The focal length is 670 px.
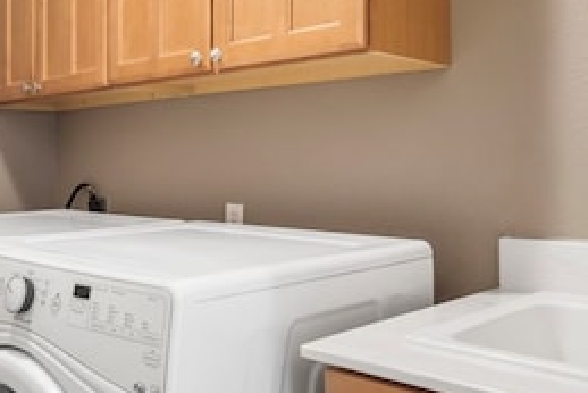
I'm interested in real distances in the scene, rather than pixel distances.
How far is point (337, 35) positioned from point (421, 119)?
0.38 metres

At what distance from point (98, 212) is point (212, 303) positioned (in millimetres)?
1575

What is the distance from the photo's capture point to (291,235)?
1.71 meters

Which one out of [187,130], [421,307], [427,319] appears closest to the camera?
[427,319]

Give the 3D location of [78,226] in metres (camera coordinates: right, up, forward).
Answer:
(-0.66, -0.09, 1.97)

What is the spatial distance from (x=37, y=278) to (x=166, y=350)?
0.36m

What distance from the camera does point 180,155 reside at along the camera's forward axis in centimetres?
224

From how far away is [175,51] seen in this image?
5.67ft

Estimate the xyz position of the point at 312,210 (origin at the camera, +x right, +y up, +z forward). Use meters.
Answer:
(0.04, -0.04, 1.91)

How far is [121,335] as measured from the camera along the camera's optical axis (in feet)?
3.42

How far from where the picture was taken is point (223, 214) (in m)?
2.13

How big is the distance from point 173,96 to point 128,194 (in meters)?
0.44

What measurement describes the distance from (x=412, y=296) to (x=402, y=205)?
0.31m

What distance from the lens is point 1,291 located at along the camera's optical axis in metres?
1.25

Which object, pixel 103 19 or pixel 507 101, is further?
pixel 103 19

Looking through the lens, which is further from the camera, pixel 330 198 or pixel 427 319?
pixel 330 198

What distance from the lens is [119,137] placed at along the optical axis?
8.03 ft

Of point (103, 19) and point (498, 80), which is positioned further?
point (103, 19)

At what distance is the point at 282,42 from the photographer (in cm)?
152

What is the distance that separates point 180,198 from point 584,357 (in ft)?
4.18

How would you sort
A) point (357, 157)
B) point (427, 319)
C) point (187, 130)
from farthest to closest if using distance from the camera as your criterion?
1. point (187, 130)
2. point (357, 157)
3. point (427, 319)

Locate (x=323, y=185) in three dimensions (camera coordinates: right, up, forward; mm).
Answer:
(69, 33, 1892)

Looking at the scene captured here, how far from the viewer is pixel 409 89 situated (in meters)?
1.73
